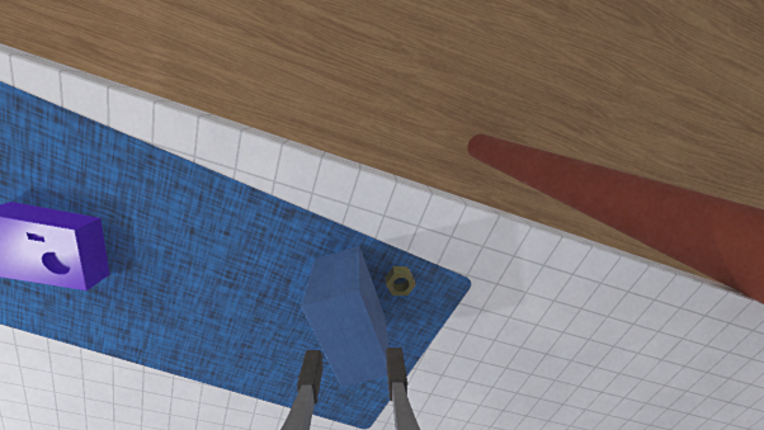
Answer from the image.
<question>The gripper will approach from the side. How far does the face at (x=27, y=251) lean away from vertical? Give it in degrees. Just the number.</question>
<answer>90</answer>
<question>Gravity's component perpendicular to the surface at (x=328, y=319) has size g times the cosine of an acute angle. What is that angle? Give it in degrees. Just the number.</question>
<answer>0</answer>
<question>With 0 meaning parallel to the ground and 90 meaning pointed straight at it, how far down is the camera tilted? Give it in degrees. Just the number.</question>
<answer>70</answer>
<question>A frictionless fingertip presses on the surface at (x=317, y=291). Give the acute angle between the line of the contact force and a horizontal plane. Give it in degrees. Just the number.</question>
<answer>0</answer>
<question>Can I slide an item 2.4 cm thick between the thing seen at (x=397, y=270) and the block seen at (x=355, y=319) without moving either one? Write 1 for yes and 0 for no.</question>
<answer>0</answer>
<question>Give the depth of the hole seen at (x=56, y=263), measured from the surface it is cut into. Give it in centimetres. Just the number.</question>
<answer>0.7</answer>
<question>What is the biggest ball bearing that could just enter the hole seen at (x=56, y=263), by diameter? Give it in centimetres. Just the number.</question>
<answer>2.3</answer>
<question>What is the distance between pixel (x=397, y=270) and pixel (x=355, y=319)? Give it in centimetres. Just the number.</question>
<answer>7.9</answer>
